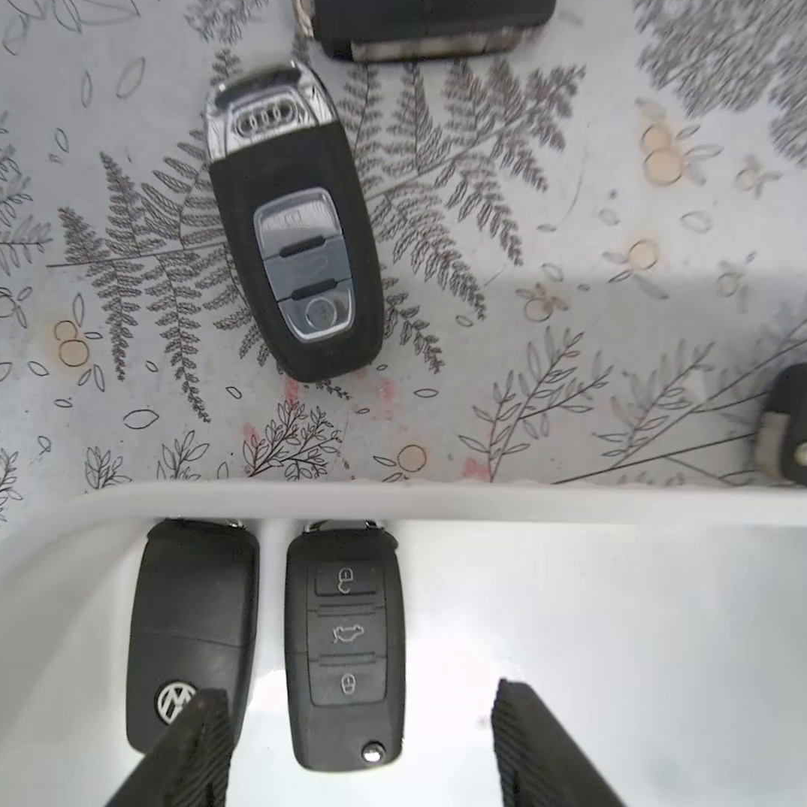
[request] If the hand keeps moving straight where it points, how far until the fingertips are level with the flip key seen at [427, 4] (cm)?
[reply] 10.0
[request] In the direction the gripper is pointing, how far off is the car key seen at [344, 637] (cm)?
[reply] 3.6
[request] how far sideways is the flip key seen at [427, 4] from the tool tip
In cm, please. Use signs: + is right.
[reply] 1.9
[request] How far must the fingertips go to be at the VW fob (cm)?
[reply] 6.4
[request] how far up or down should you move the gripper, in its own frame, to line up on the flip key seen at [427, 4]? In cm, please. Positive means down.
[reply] -11.8
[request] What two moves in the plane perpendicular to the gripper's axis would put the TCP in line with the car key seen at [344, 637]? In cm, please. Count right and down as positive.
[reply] [-0.3, 2.4]
